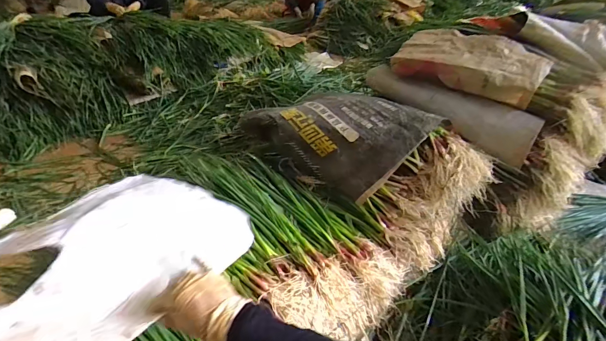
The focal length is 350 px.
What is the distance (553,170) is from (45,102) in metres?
2.003

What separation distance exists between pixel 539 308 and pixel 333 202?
521 mm

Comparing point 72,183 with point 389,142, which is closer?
point 389,142

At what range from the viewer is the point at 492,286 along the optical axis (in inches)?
31.78

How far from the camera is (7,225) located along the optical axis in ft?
3.961

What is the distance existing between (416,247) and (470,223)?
0.228 metres

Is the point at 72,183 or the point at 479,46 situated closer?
the point at 479,46

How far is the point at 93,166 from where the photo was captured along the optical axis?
158.6 centimetres

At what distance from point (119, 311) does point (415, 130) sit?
30.83 inches

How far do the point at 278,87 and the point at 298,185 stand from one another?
3.152ft

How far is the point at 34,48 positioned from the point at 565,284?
6.890 ft

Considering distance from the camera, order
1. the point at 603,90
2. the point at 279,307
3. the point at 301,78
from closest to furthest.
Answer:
the point at 279,307 → the point at 603,90 → the point at 301,78

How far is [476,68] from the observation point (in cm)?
105.1

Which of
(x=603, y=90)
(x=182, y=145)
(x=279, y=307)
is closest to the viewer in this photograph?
(x=279, y=307)

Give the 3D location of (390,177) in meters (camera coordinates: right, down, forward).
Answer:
(0.239, 0.020, 0.950)

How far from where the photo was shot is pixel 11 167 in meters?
1.536

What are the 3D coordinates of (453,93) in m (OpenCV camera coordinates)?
(0.458, -0.233, 1.059)

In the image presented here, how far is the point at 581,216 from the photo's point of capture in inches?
47.03

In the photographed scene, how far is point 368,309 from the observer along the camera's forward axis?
2.694ft

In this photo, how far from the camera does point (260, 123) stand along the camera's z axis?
112.2 centimetres

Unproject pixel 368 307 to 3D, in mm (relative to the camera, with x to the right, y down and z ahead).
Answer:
(153, 323, 821)

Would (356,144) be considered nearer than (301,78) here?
Yes

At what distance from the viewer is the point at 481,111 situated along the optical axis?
102.7 centimetres
